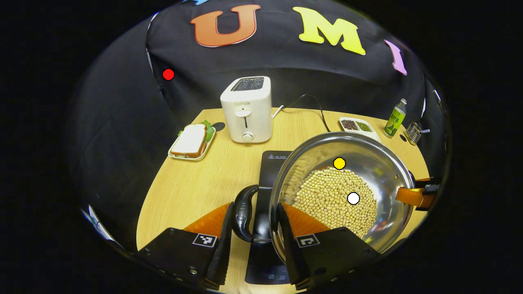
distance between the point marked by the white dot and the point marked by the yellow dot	8.0 cm
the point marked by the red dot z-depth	40.3 cm
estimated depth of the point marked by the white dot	16.6 cm
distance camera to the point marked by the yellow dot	20.8 cm
